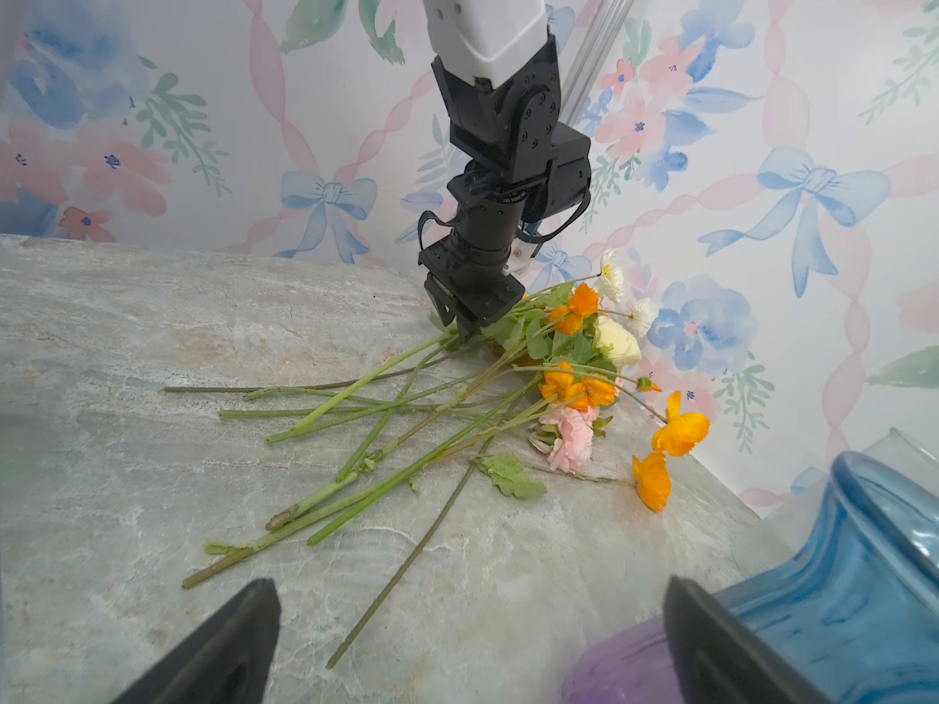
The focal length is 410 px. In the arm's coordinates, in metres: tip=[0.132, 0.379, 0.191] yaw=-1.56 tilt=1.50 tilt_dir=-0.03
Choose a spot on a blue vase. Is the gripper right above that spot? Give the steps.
Blue vase: pixel (914, 621)
Where the gripper would land: below the image
Gap right in the image ~ 0.148 m
Gap up in the image ~ 0.017 m
Image right, in the arm's axes = (cos(yaw), sin(yaw)) = (cos(-1.56), sin(-1.56)) = (0.011, -1.000)
Image up, in the arm's axes = (-sin(yaw), cos(yaw)) = (1.000, 0.011)
Move = gap right * image right + gap up * image up = 0.148 * (0.011, -1.000) + 0.017 * (1.000, 0.011) = (0.019, -0.148) m
New position = tip + move = (0.132, 0.379) + (0.019, -0.148) = (0.151, 0.231) m
Distance to move = sqrt(0.019**2 + (-0.148)**2) = 0.149 m
Lined up (within 0.02 m)? 0.149 >= 0.02, so no
